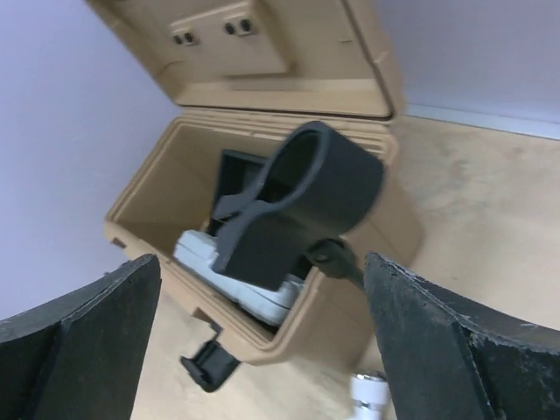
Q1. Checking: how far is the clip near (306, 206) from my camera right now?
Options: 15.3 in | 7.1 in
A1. 7.1 in

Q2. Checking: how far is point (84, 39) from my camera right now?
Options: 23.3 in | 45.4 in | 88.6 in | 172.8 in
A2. 23.3 in

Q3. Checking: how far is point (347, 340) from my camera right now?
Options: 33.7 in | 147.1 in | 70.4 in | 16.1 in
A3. 16.1 in

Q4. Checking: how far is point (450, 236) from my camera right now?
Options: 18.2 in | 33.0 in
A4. 18.2 in

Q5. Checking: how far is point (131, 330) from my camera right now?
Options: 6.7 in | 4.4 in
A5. 4.4 in

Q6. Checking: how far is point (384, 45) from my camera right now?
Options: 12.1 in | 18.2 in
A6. 12.1 in

